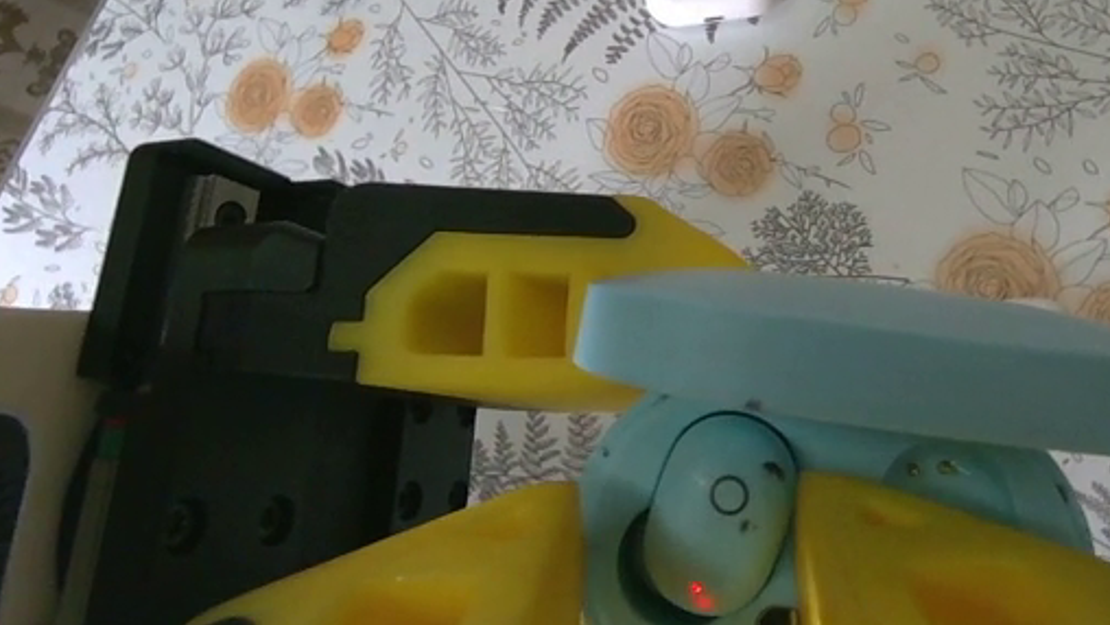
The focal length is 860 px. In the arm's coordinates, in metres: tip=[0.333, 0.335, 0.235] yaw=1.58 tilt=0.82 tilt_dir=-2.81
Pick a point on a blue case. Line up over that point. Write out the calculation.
Blue case: at (896, 363)
Spot straight below the gripper: (692, 521)
Offset right in the picture ≈ 0.026 m
Offset up in the picture ≈ 0.013 m
Picture right, in the arm's axes = (cos(yaw), sin(yaw)) = (cos(1.58), sin(1.58)) = (-0.009, 1.000)
Picture up, in the arm's axes = (-sin(yaw), cos(yaw)) = (-1.000, -0.009)
Move = offset right × picture right + offset up × picture up = 0.026 × (-0.009, 1.000) + 0.013 × (-1.000, -0.009) = (-0.013, 0.026) m
Goal = tip + move = (0.333, 0.335) + (-0.013, 0.026) = (0.320, 0.361) m
Length of the move = √((-0.013)² + 0.026²) = 0.029 m
Already lined up (within 0.02 m)? 0.029 ≥ 0.02, so no
